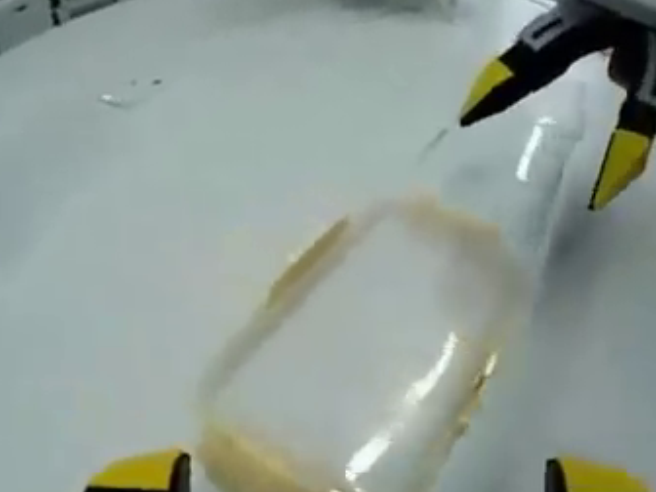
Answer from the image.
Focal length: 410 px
> the depth at the spot at pixel (514,450), in cm?
15.9 centimeters
> How far away does the spot at pixel (524,252) sit from the point where this was shot, in cm?
24.8 centimeters
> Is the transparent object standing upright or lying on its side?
The transparent object is lying on its side.
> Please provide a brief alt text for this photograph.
Clear bottle and yellow-tipped grippers on a white surface
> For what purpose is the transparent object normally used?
It is normally used for holding liquids.
> Find which of the round white table seen at (47,276) and the spot at pixel (223,123) lies farther from the camera.
the spot at pixel (223,123)
